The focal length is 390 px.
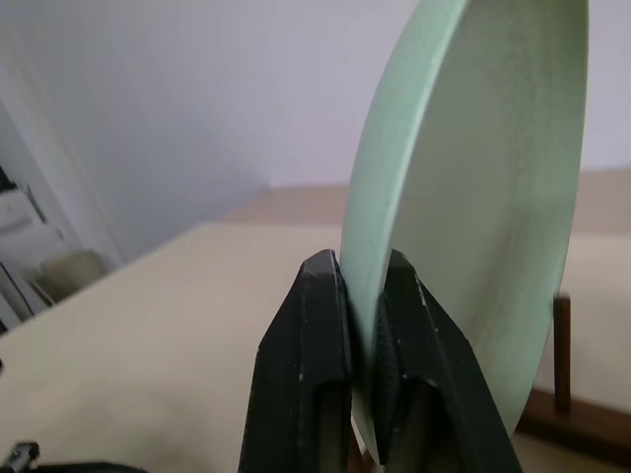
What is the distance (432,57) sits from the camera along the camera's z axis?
6.3 centimetres

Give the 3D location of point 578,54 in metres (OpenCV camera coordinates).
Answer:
(0.111, -0.075, 0.159)

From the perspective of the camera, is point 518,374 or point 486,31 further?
point 518,374

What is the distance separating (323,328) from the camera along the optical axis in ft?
0.20

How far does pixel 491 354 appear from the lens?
7.13 inches

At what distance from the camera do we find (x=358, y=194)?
7.1 cm

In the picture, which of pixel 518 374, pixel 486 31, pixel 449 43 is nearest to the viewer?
pixel 449 43

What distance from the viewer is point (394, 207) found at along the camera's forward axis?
0.208 feet

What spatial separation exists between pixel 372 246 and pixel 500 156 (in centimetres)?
12.5

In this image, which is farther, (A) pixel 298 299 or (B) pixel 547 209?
(B) pixel 547 209

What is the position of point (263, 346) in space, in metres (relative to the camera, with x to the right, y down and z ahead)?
(-0.008, 0.018, 0.063)

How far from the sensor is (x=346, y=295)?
71mm

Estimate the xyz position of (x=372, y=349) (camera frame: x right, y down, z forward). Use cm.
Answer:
(1.0, 1.9, 6.5)

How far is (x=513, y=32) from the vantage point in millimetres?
136

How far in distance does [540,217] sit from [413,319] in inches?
6.32

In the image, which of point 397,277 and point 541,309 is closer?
point 397,277

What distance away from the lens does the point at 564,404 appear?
0.671 feet

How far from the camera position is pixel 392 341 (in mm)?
60

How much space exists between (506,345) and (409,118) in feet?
0.53

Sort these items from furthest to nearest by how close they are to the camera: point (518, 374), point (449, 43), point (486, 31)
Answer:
point (518, 374) > point (486, 31) > point (449, 43)

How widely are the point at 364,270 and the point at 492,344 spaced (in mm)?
147

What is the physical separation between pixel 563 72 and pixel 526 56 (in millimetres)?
26

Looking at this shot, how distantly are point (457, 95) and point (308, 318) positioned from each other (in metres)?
0.10
